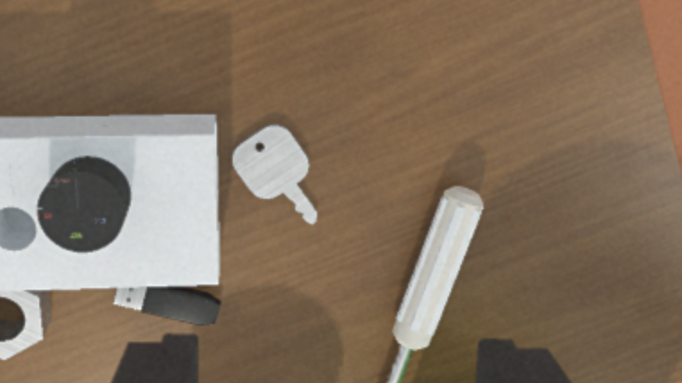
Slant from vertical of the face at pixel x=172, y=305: 90 deg
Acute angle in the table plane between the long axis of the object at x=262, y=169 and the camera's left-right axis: 58 deg
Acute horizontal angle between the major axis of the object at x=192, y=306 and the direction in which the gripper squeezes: 15 deg
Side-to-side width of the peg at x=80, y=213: 30 millimetres
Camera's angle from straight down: 21 deg
